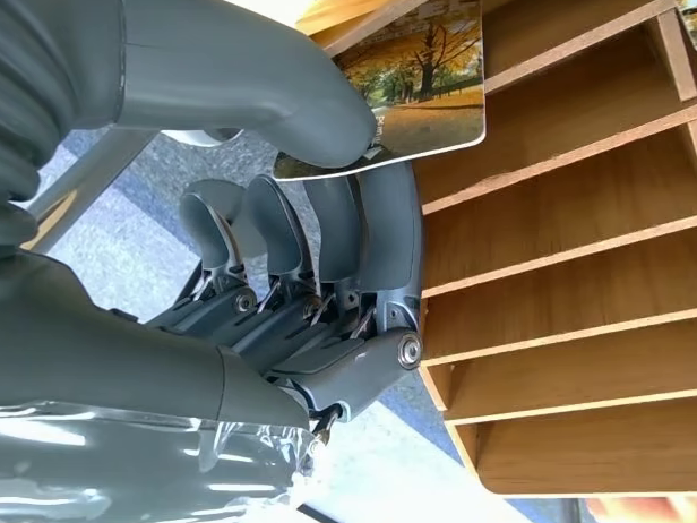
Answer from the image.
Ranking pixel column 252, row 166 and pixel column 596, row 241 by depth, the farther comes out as pixel column 252, row 166.
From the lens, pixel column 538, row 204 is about sixteen centimetres away.
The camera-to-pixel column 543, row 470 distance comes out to nineteen centimetres.
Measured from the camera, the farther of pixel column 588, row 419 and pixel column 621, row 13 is pixel column 588, row 419.
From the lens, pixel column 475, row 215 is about eighteen centimetres away.
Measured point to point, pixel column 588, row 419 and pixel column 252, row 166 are one hundred three centimetres apart.
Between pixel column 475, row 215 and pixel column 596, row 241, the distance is five centimetres.
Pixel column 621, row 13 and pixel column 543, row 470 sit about sixteen centimetres from each other.
